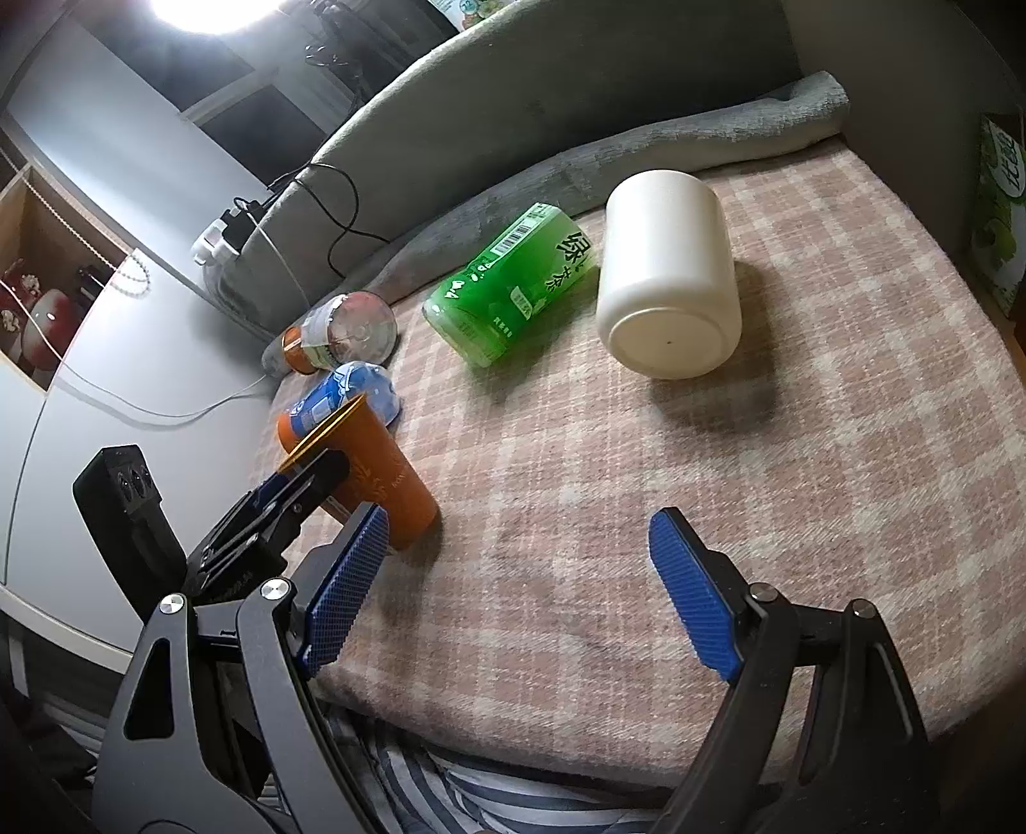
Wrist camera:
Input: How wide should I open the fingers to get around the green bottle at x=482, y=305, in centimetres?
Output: About 5.8 centimetres, judging by the image.
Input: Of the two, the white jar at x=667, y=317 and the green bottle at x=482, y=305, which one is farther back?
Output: I'd go with the green bottle.
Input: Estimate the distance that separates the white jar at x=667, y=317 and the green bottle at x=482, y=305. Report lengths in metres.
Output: About 0.129 metres, straight-line.
